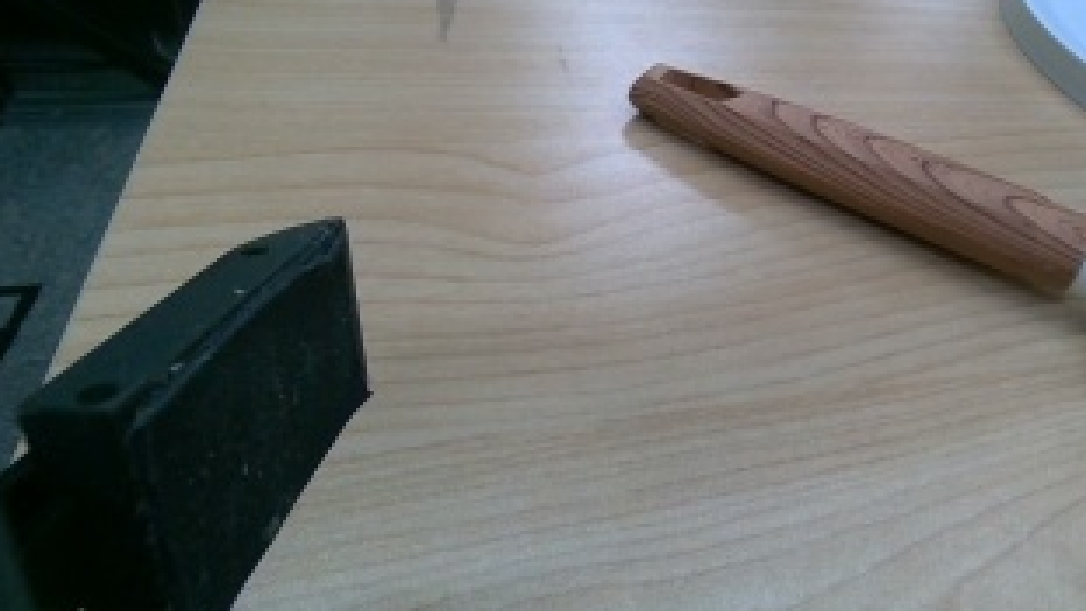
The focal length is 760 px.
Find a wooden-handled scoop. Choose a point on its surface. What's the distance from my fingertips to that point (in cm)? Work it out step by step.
Where the fingertips would meet: at (724, 247), depth ≈ 11.2 cm
Wooden-handled scoop: at (874, 172), depth ≈ 18.0 cm
Forward = object depth − fingertip depth = 18.0 − 11.2 = 6.8 cm
Right of the fingertips ≈ 4.2 cm
Down from the fingertips ≈ -1.7 cm
Straight-line distance = √(forward² + right² + down²) = √(6.8² + 4.2² + (-1.7)²) = 8.2 cm
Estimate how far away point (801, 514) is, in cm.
13.1
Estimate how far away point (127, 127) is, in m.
1.258
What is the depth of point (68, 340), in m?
0.136
